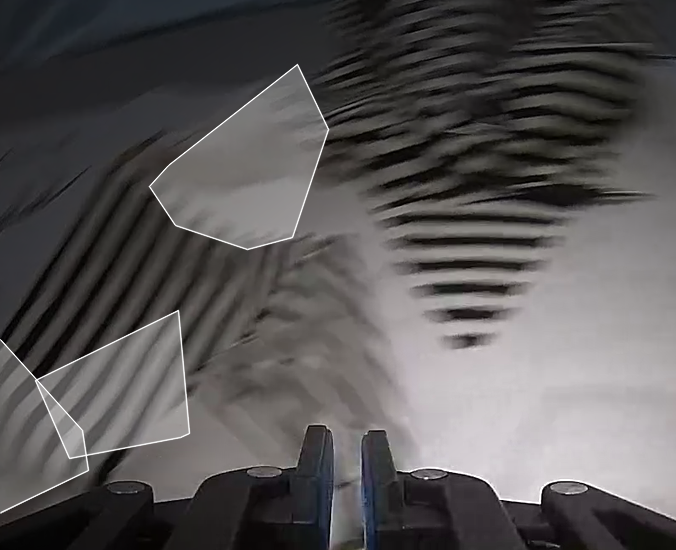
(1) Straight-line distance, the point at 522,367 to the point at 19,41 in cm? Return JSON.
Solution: {"answer_cm": 82.8}
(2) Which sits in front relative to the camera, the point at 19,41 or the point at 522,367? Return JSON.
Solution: {"answer": "point at 522,367"}
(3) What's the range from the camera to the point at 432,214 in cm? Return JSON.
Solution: {"answer_cm": 35.3}
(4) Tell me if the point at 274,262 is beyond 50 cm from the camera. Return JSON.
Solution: {"answer": false}
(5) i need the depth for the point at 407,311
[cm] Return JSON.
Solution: {"answer_cm": 31.9}
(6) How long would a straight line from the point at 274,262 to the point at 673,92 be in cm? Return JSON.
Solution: {"answer_cm": 25.4}
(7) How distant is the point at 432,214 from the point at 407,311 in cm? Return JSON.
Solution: {"answer_cm": 6.5}
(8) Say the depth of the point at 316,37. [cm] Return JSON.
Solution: {"answer_cm": 56.8}
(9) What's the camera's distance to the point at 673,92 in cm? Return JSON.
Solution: {"answer_cm": 32.2}
